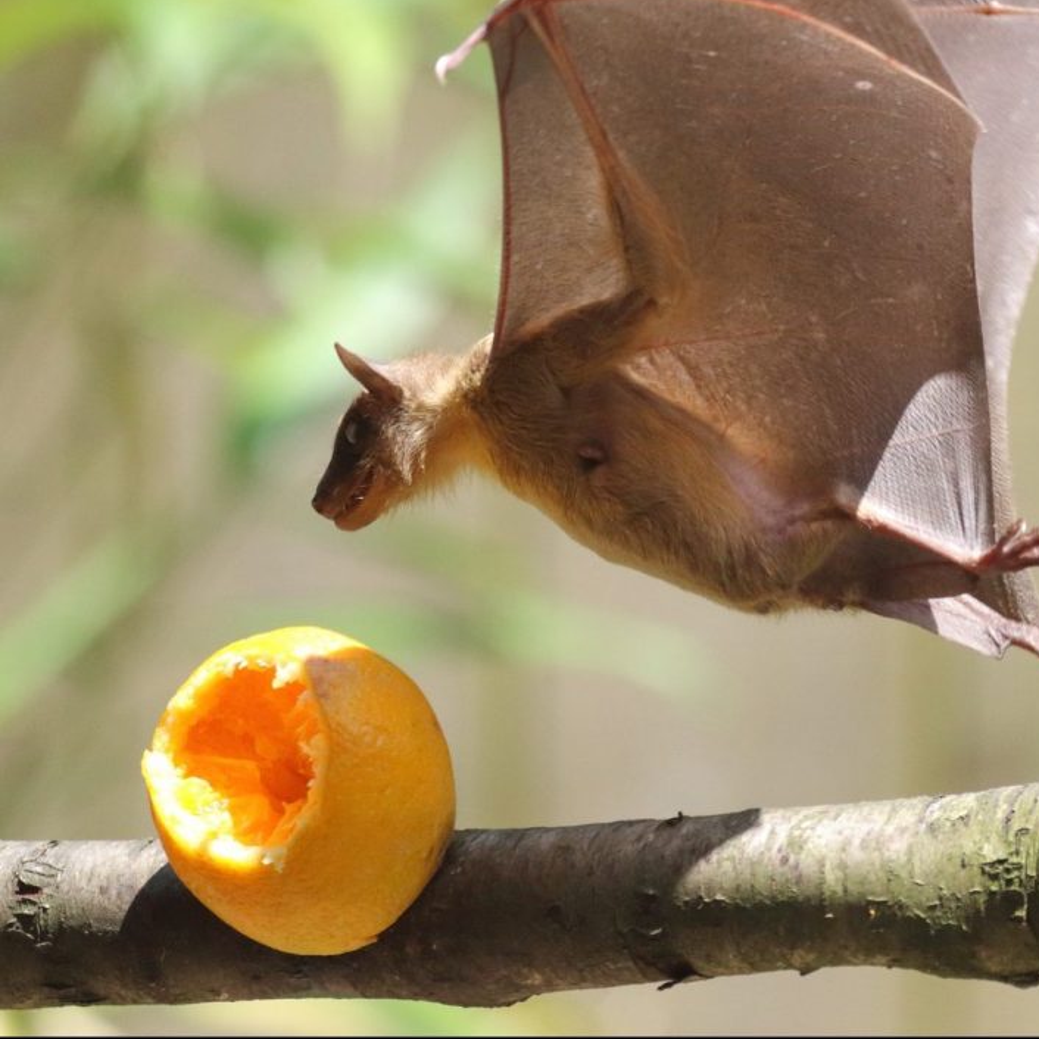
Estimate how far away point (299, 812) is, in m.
6.539
